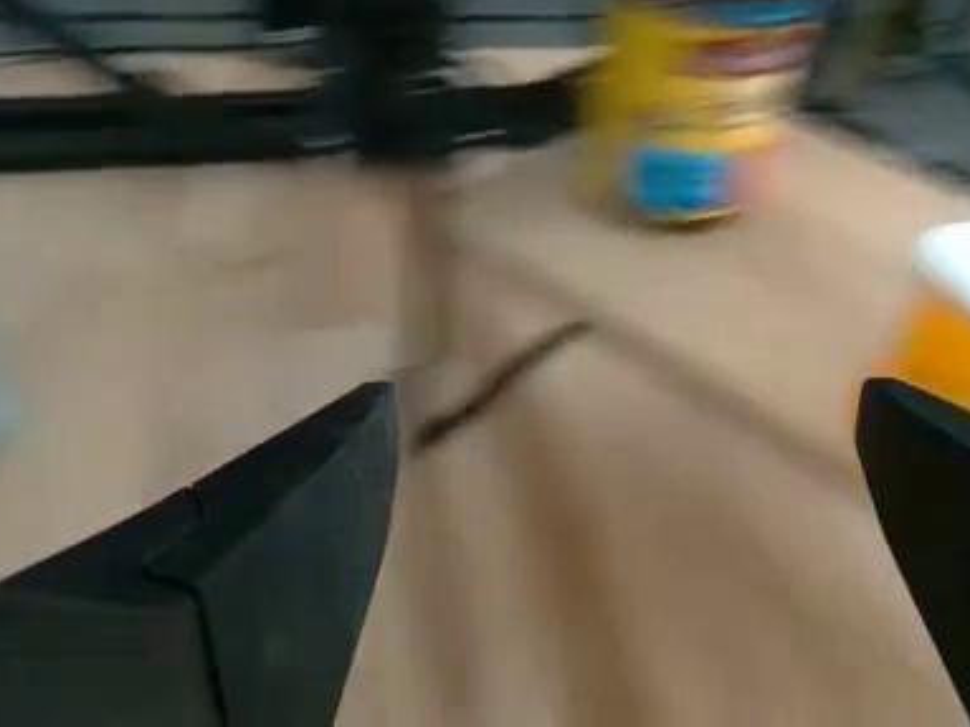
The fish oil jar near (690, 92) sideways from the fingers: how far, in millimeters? From here, 32 millimeters right.
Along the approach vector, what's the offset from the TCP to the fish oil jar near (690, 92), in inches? 7.5 inches more.
